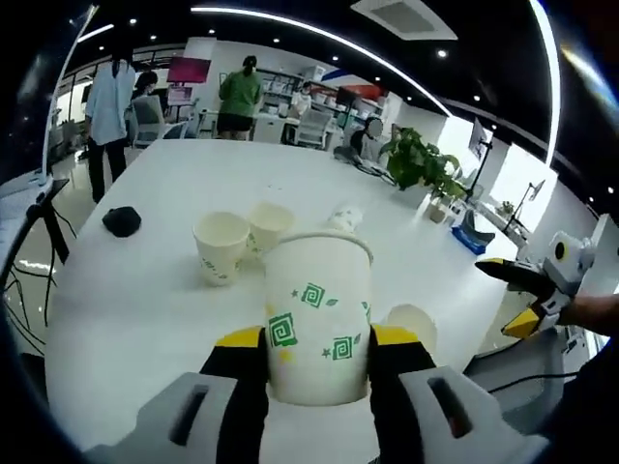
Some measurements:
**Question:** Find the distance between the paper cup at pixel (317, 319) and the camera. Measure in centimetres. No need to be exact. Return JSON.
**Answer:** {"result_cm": 8}

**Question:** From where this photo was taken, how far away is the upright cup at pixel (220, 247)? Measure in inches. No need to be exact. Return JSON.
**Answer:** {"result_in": 8}

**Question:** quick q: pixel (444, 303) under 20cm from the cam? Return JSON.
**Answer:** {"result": false}

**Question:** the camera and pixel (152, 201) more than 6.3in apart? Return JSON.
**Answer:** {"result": true}

